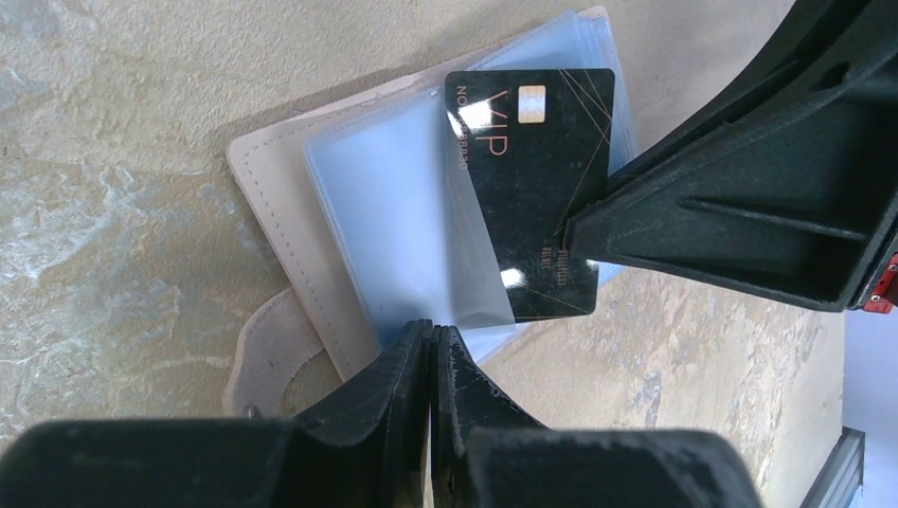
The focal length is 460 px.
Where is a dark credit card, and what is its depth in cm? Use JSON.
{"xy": [536, 189], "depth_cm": 15.2}
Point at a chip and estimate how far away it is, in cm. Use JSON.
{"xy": [533, 103], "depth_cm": 14.2}
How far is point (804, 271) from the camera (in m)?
0.139
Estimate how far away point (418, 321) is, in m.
0.142
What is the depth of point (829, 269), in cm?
13.3
